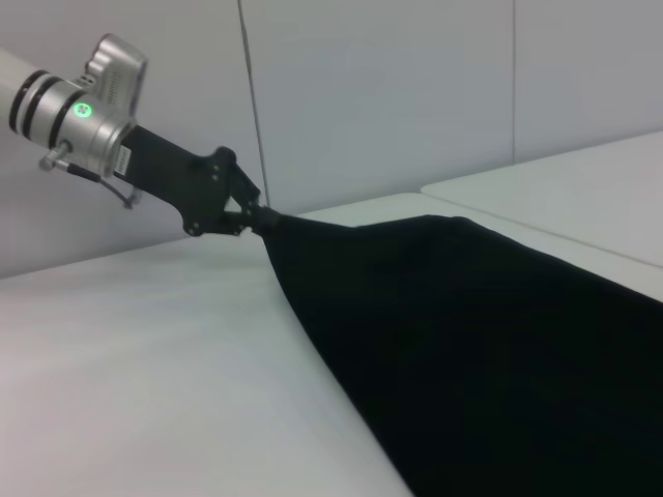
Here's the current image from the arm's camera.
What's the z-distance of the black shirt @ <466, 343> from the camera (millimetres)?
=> Roughly 418 millimetres from the viewpoint.
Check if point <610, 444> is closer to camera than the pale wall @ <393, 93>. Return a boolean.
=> true
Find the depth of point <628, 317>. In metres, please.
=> I'd say 0.43 metres.
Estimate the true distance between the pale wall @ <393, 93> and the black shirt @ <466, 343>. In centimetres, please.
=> Around 48 centimetres.
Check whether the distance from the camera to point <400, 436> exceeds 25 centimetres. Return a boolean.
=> true
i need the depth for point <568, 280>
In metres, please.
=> Roughly 0.50 metres.
